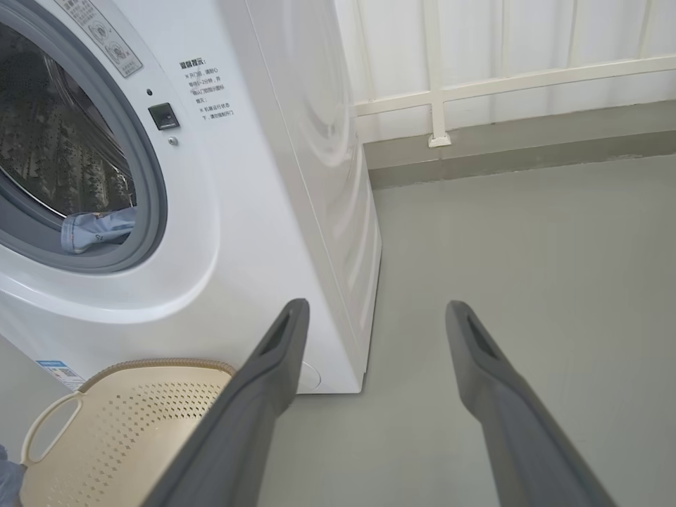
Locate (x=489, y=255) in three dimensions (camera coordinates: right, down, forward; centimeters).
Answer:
(32.5, 0.4, 71.2)

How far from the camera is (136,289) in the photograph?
0.474m

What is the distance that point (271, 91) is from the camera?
0.310 m

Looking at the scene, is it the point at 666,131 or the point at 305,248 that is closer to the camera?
the point at 305,248

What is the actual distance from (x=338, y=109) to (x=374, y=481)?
515 millimetres

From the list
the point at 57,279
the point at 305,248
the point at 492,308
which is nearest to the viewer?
the point at 305,248

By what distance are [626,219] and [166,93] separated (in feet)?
2.833

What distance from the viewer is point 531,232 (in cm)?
73.1

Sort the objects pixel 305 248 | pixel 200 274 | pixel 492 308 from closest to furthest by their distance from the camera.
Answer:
pixel 305 248 < pixel 200 274 < pixel 492 308

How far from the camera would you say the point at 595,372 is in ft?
1.477

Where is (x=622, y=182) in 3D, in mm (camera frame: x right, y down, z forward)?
(714, -178, 791)

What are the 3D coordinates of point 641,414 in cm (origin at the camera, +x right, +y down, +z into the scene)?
(38.2, 20.4, 39.0)

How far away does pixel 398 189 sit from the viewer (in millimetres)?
1070

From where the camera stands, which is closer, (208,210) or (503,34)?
(208,210)

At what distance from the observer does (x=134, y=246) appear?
424 mm

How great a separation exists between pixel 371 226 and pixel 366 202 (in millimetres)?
59

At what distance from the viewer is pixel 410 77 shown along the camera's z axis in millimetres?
969

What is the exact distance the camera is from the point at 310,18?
42.4cm

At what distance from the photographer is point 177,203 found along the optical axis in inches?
14.72

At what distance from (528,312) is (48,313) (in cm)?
74.1

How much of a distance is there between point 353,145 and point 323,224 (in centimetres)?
24.5

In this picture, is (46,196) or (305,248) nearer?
(305,248)

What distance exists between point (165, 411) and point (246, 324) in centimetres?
27.2
